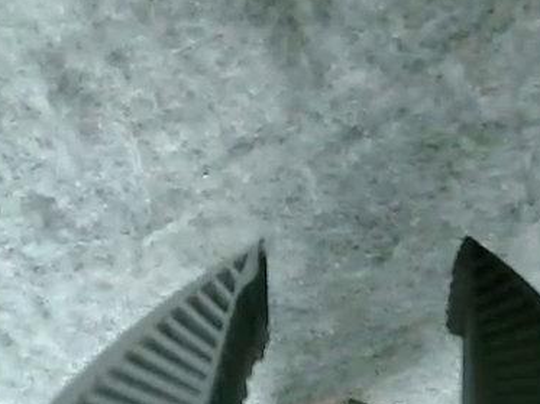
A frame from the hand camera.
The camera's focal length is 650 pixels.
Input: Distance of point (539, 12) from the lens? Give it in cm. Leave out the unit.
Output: 12.6
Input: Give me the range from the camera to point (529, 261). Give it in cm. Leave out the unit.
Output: 18.2
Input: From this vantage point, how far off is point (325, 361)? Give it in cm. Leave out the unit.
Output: 21.8
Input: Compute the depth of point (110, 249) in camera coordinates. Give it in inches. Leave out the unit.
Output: 7.0
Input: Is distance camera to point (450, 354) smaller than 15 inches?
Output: yes
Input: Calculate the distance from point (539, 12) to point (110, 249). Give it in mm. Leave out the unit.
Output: 121
